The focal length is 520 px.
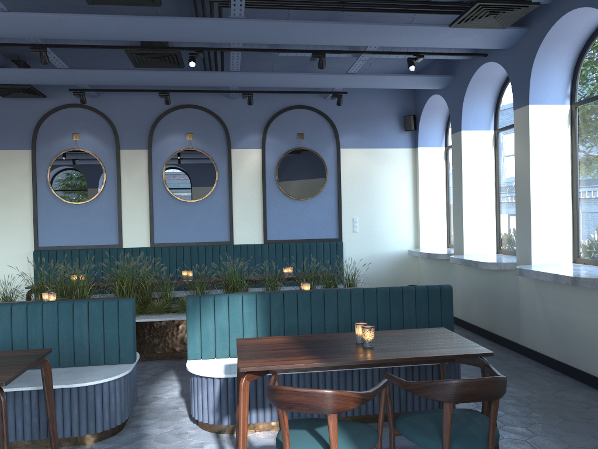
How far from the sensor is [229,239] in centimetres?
831

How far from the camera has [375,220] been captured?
28.3 feet

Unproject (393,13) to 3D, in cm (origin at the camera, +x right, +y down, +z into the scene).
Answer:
(111, -245, 604)

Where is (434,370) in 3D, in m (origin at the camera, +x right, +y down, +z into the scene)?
(1.02, 1.10, 3.89)

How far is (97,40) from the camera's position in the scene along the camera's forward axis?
595 cm

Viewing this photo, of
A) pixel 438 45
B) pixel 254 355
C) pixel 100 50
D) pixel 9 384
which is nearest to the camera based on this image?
pixel 254 355

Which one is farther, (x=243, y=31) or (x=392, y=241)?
(x=392, y=241)

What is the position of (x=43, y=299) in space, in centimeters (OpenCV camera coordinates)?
(-251, 73, 510)

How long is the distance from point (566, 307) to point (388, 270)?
390cm

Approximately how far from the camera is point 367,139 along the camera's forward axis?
28.2 ft

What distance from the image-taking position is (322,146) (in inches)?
335

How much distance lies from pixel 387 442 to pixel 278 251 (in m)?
5.02

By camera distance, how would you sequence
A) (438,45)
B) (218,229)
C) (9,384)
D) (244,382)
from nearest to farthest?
(244,382), (9,384), (438,45), (218,229)

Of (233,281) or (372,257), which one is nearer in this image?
(233,281)

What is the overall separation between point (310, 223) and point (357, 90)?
234cm

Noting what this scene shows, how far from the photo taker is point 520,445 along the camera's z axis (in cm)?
344

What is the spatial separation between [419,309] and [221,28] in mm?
3243

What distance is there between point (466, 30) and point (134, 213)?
5429mm

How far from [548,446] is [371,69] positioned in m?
6.30

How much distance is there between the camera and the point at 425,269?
842 cm

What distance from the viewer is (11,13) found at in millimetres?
4713

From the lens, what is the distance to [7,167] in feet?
25.8

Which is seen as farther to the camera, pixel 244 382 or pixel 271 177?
pixel 271 177
